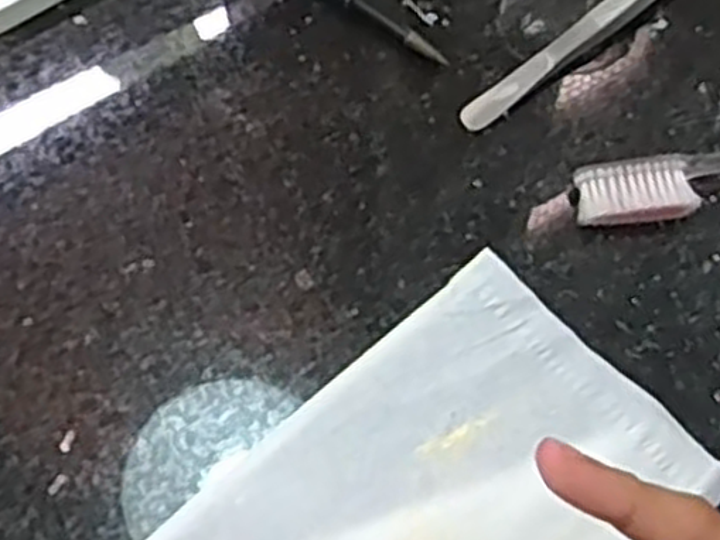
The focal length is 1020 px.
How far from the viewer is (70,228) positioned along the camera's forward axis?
32.4 centimetres

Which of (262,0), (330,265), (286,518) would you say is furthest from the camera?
(262,0)

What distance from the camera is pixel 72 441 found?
0.973 feet

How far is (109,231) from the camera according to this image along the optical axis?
323 mm

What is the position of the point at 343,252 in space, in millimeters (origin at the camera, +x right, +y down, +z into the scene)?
(-5, -6, 318)

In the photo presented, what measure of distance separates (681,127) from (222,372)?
16.9 cm

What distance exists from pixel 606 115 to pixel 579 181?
33mm

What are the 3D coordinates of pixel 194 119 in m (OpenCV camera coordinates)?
(-0.054, -0.050, 0.339)

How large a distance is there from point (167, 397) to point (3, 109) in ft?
0.382

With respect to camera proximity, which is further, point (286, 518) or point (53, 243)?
point (53, 243)

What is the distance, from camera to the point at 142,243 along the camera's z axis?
321mm

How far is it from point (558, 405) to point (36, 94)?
19.8 cm

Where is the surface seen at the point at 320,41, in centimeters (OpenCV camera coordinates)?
(-1.3, -7.9, 35.0)

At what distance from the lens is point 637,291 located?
0.309 meters

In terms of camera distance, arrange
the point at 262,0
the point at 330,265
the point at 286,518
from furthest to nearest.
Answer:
1. the point at 262,0
2. the point at 330,265
3. the point at 286,518

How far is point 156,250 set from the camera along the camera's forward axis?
32.0 cm

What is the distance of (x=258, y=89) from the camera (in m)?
0.343

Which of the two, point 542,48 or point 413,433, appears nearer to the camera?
point 413,433

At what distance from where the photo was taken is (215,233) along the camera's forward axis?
12.66 inches

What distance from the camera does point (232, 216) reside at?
1.062 feet

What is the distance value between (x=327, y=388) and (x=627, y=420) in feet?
0.283

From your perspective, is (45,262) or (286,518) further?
(45,262)

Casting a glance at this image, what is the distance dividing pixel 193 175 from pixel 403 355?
0.091m
